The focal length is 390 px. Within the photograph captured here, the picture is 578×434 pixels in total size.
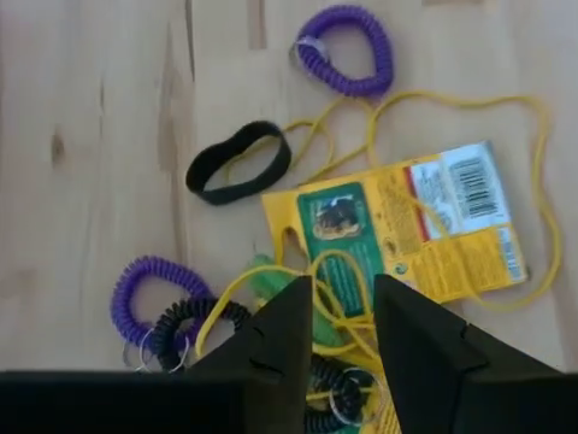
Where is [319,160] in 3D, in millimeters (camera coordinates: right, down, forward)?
(17, -30, 209)

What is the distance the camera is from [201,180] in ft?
0.69

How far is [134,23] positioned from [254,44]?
7.6 centimetres

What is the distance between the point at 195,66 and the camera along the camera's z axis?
0.746 feet

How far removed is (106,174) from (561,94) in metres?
0.25

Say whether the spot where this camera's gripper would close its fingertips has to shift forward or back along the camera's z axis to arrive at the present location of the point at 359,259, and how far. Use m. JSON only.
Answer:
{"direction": "forward", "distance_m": 0.075}

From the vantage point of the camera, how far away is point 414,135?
20.4 centimetres

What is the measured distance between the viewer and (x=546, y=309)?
182 millimetres

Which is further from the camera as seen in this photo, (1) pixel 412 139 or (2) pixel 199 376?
(1) pixel 412 139

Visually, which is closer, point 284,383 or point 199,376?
point 199,376

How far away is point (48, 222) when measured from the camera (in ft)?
0.74

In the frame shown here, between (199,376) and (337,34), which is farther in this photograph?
(337,34)

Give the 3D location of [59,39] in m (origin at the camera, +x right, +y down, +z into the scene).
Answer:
(-0.139, -0.108, 0.243)

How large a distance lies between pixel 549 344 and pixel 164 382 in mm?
204

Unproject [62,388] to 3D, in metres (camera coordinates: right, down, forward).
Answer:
(-0.020, 0.015, 0.036)

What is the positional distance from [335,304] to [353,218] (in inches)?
1.64

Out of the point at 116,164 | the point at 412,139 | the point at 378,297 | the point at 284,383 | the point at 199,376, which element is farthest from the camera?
the point at 116,164

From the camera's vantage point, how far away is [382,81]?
200 millimetres

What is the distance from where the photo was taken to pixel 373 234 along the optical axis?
18.5 centimetres

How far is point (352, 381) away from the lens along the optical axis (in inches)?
6.82

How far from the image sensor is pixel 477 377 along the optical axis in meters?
0.06

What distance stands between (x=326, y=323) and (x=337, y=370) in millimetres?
22

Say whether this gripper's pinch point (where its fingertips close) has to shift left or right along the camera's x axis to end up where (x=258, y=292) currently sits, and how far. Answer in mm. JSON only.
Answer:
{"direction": "left", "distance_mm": 31}

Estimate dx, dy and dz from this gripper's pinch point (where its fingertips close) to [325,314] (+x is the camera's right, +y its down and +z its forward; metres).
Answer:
(0.001, 0.024, 0.067)

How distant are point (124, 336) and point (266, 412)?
0.599ft

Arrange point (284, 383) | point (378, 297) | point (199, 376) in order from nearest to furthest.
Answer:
1. point (199, 376)
2. point (284, 383)
3. point (378, 297)

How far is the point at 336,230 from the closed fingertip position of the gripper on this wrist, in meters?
0.08
